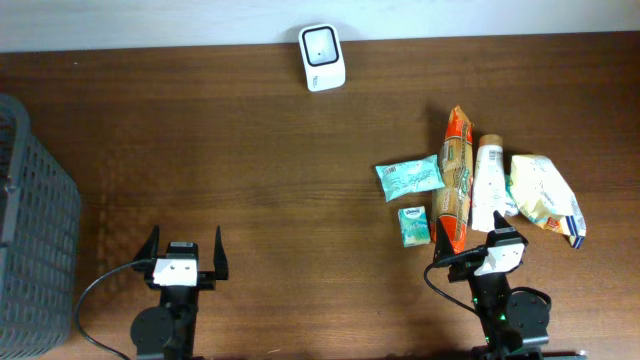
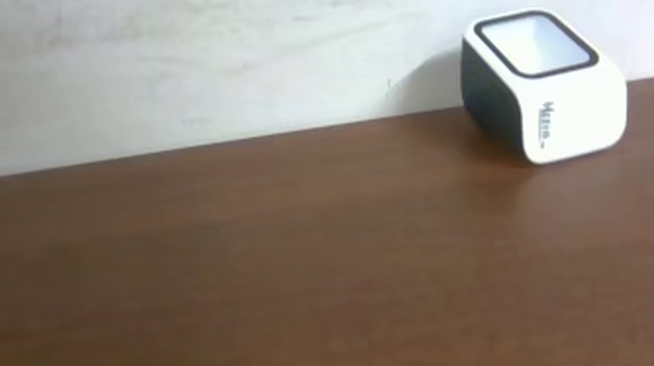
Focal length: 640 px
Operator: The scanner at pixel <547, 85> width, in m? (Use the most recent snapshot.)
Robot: ~0.13 m
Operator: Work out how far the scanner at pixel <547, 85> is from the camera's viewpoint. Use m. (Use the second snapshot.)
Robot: ~0.48 m
